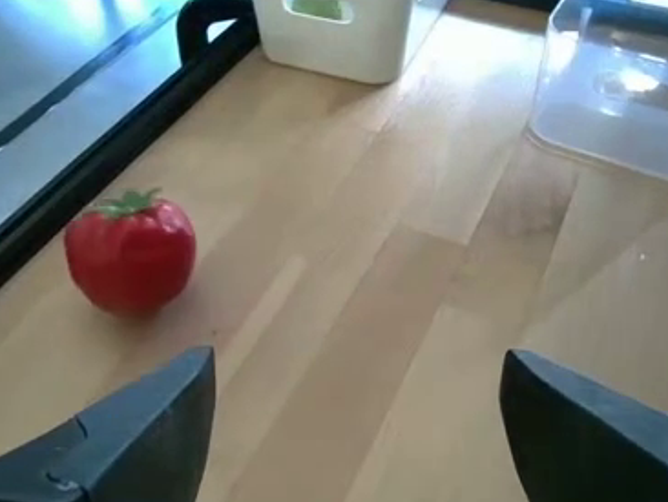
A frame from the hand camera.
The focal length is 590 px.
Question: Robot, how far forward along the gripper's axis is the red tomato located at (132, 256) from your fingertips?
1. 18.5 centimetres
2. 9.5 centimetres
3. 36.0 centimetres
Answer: 1

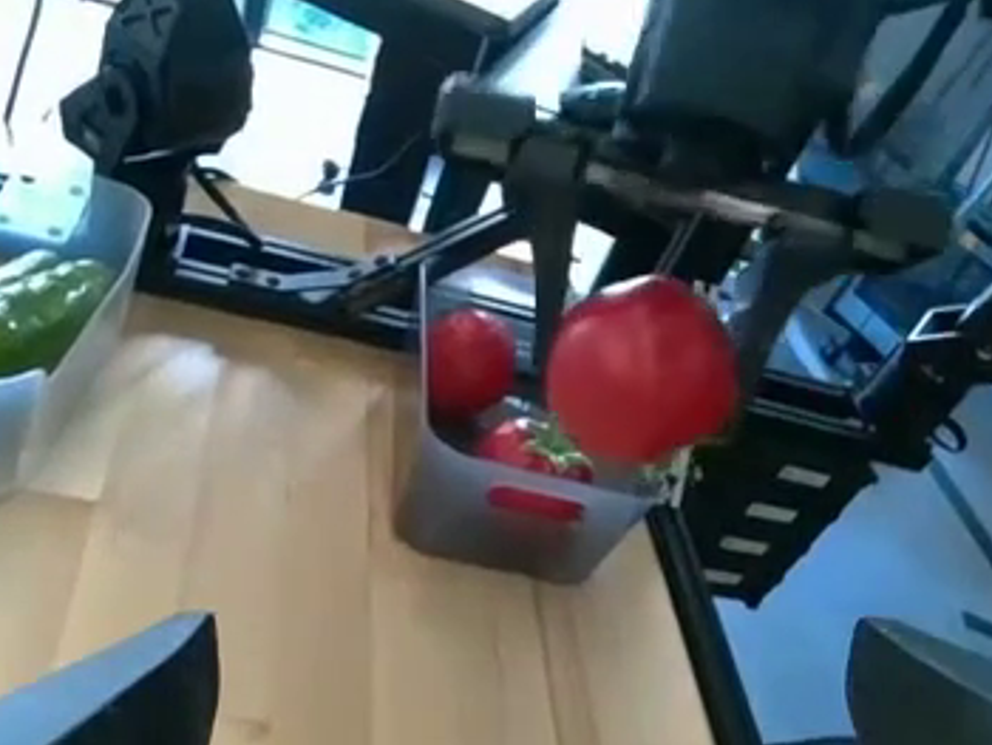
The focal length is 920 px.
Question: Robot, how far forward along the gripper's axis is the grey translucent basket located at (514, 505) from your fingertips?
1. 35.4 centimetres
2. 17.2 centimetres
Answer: 1

